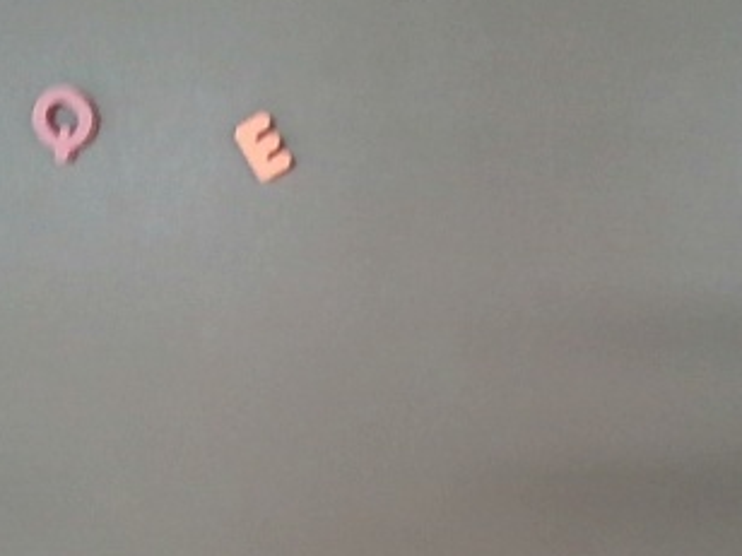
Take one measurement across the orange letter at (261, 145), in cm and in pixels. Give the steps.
True span: about 3.6 cm
Edges: (246, 118), (279, 177)
Apparent span = sqrt((279 - 246)^2 + (177 - 118)^2) = 68 px
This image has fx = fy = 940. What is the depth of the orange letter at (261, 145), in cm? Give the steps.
Distance from the camera = focal length * true span / apparent span = 940 * 3.6 / 68 = 49.8 cm
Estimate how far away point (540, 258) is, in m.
0.53
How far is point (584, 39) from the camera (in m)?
0.51
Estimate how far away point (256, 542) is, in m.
0.56
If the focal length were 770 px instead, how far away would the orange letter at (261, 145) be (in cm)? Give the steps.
Distance from the camera = focal length * true span / apparent span = 770 * 3.6 / 68 = 40.8 cm
